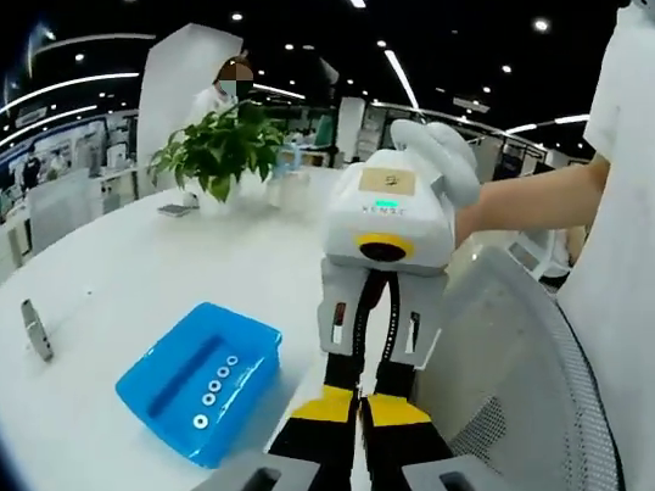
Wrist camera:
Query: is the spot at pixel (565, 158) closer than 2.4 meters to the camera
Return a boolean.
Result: False
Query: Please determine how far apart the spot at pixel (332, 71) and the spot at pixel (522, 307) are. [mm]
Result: 2034 millimeters
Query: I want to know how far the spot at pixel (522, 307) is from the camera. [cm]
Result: 21.0 centimeters
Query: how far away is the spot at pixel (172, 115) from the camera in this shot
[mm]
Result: 2110 millimeters
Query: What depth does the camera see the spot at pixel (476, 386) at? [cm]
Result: 20.7 centimeters
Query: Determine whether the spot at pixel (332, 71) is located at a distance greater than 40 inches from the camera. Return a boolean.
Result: True
